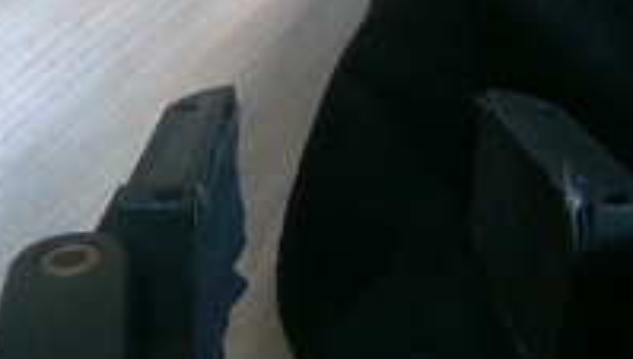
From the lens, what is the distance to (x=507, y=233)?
0.09 meters

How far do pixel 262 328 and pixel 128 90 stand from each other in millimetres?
69

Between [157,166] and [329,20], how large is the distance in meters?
0.11

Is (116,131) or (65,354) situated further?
(116,131)

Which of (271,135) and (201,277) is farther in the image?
(271,135)

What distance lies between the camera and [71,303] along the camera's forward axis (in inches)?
2.58

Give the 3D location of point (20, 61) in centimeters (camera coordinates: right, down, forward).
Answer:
(-7.6, -3.0, 17.2)

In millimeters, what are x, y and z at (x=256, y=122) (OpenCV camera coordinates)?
(-16, -15, 179)

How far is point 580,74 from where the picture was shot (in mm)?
119

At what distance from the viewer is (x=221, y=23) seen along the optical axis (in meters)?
0.18

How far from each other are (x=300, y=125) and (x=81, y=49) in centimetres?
6.0

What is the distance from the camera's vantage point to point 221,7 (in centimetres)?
18.1

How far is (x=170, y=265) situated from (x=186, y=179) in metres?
0.01

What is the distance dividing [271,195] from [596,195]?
0.363 ft

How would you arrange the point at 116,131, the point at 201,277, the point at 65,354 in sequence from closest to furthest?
1. the point at 65,354
2. the point at 201,277
3. the point at 116,131

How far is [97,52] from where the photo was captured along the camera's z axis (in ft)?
0.57

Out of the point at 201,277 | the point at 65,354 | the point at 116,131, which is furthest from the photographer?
the point at 116,131

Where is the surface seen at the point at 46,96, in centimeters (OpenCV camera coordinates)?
(-6.9, -2.1, 17.2)

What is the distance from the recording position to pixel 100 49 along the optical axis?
17.5 centimetres

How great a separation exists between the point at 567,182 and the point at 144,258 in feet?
0.16

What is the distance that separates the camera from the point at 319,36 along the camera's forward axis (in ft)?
0.60

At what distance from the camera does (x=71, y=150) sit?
17.2 centimetres
